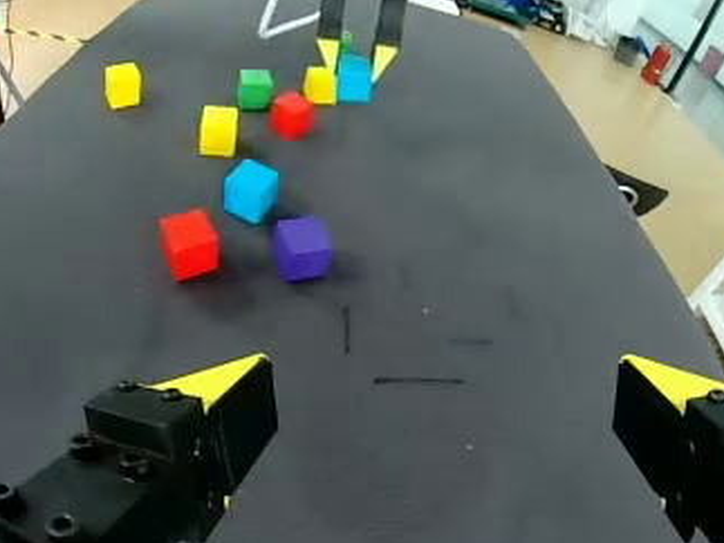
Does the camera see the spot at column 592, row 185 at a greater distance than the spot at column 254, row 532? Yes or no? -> yes
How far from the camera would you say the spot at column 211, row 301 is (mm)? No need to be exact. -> roughly 293 millimeters
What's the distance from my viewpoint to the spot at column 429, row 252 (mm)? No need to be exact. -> roughly 365 millimeters
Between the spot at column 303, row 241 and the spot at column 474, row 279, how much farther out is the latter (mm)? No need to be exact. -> roughly 50 millimeters
